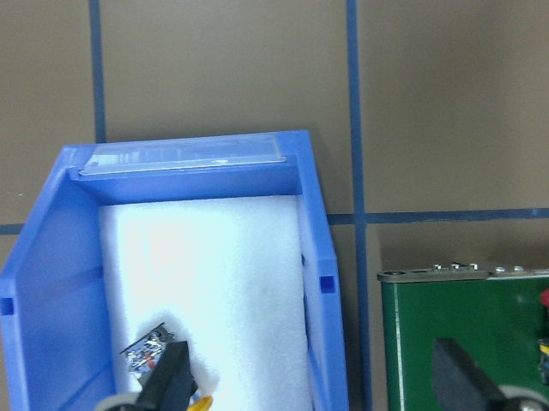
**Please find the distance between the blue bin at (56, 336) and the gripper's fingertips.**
~19.5 cm

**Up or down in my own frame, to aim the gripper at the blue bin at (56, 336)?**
down

